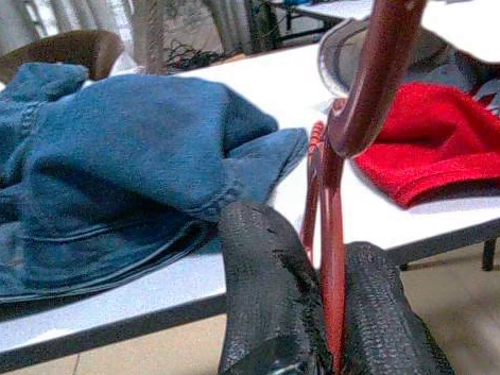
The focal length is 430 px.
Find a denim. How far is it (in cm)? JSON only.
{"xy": [123, 167], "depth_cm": 25.4}
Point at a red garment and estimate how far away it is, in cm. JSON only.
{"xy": [442, 139], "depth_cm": 34.6}
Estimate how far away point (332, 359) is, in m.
0.06
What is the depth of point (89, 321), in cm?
25.1
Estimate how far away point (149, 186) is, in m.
0.25
